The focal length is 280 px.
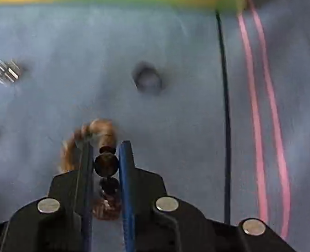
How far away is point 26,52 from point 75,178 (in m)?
0.173

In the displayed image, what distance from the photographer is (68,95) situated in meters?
0.200

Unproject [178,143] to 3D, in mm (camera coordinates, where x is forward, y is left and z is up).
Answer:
(179, -15, -11)

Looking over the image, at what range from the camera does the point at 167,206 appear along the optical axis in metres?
0.083

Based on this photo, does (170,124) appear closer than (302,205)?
No

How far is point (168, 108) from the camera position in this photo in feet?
0.630

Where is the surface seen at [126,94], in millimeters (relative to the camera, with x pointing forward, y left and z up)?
(199, 20, 23)

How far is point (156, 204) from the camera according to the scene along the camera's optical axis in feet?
0.278

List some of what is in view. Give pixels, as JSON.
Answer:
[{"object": "wooden bead bracelet", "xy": [94, 136]}]

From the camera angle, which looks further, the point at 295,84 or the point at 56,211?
the point at 295,84

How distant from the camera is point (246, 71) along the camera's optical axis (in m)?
0.204

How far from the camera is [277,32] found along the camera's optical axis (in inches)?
8.59

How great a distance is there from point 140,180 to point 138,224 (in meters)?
0.021

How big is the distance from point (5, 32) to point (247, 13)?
0.235 meters

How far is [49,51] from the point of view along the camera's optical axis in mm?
223

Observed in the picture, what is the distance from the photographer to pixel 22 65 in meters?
0.216

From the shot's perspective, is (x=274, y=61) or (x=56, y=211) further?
(x=274, y=61)

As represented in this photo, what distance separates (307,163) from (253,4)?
0.155m
